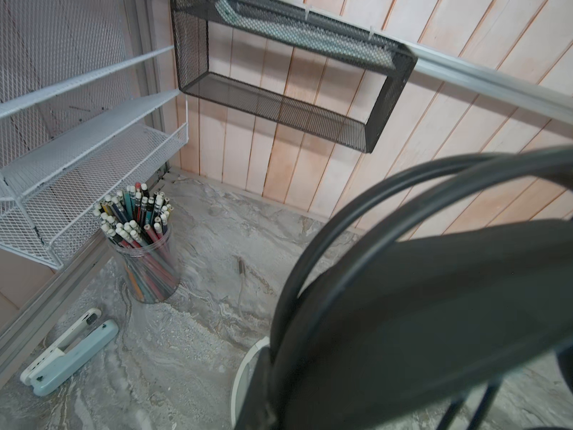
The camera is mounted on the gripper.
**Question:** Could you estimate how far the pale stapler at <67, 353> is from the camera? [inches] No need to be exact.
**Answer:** 13 in

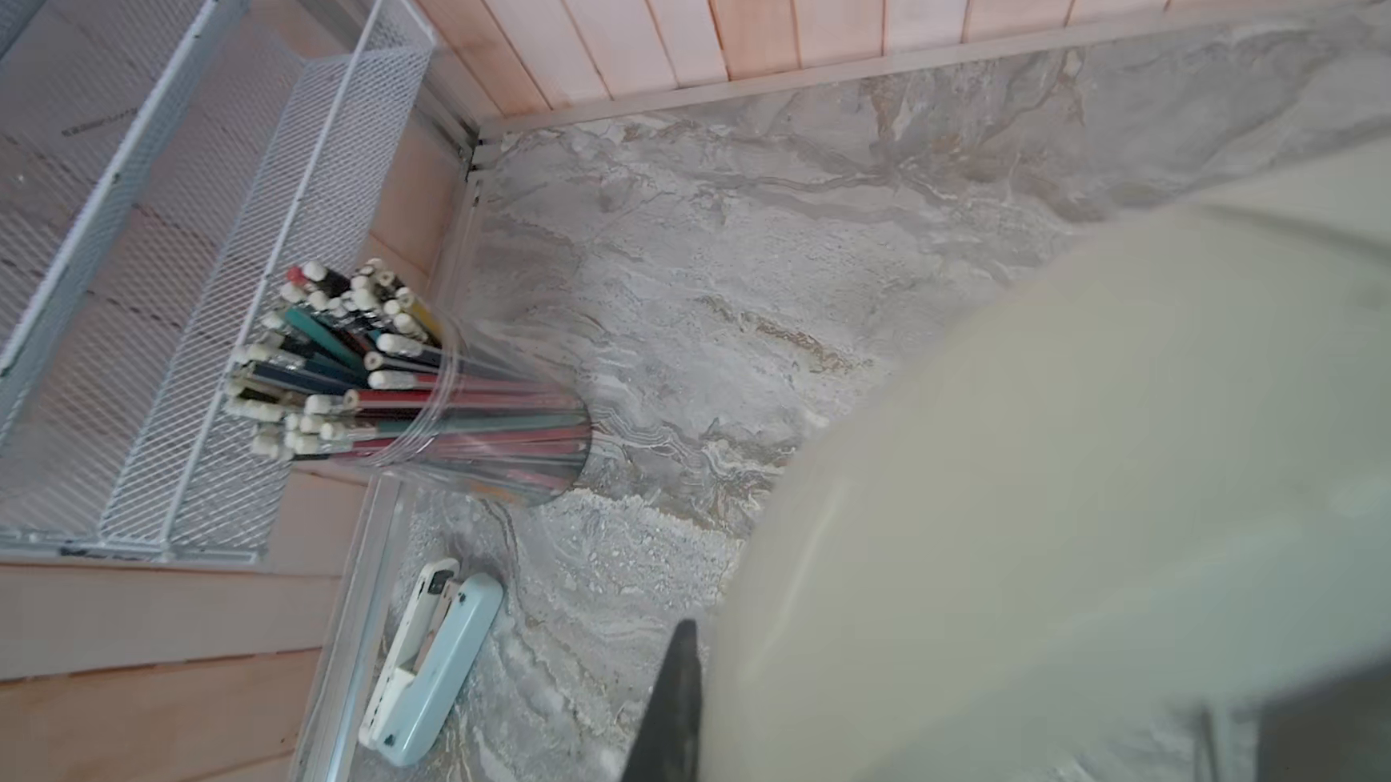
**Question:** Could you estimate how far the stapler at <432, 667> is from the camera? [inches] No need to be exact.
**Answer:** 13 in

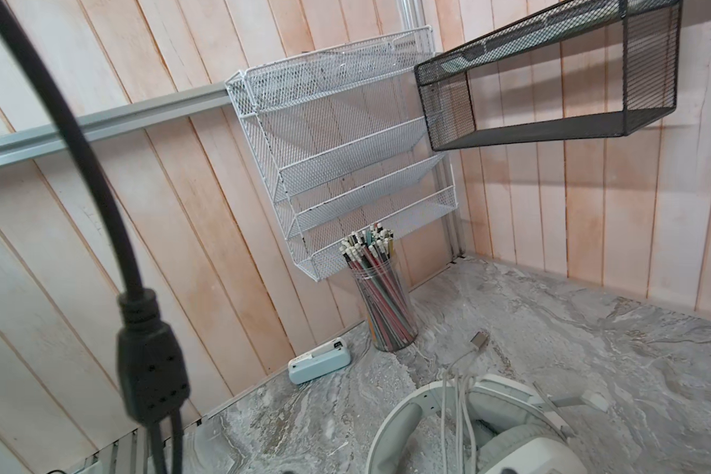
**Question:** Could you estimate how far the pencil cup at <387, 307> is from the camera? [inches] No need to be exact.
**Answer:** 23 in

